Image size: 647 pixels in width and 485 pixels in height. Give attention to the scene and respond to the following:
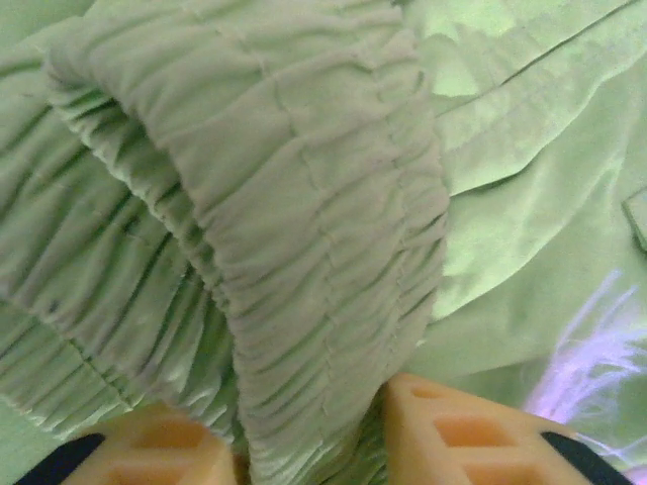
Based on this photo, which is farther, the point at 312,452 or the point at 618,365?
the point at 618,365

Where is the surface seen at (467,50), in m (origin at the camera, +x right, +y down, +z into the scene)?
(0.035, -0.045, 0.092)

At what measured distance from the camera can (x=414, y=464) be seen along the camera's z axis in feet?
0.208

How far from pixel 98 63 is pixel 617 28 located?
0.418 ft

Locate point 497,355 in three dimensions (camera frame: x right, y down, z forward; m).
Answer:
(0.047, 0.029, 0.104)

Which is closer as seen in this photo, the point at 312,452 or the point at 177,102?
the point at 177,102

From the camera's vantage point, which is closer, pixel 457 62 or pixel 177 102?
pixel 177 102

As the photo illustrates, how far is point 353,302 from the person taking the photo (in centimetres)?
6.7

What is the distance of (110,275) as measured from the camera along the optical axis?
2.37 inches

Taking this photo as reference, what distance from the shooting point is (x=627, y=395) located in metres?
0.118

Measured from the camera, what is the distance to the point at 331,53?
0.198 feet

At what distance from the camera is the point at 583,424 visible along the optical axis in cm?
11.9

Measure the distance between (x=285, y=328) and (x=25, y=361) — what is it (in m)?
0.046

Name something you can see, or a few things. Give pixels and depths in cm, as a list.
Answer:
- gathered waistband (324, 202): 6.0 cm

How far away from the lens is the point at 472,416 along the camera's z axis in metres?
0.071

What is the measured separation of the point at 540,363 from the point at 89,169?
0.383 feet

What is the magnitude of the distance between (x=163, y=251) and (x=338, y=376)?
0.036m

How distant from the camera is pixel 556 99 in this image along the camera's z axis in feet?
0.330
